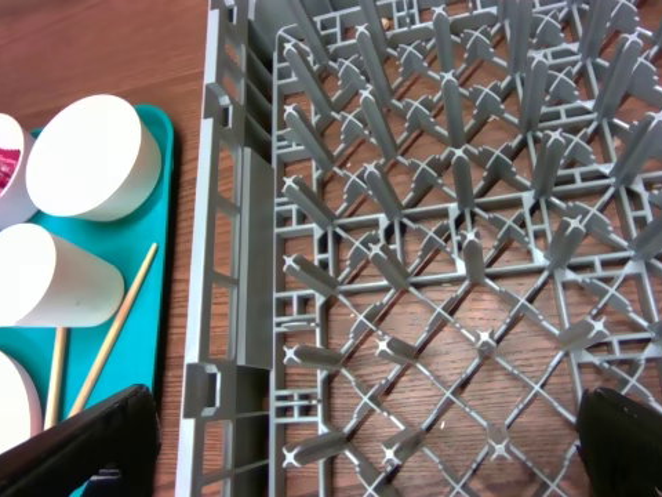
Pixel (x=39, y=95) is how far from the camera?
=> 53.8cm.
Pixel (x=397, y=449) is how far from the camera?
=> 21.8cm.
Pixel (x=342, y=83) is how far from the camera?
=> 37.7cm.
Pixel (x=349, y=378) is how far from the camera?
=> 30.9cm.
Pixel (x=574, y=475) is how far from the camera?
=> 25.6cm.
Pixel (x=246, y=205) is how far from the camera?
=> 32.9cm.
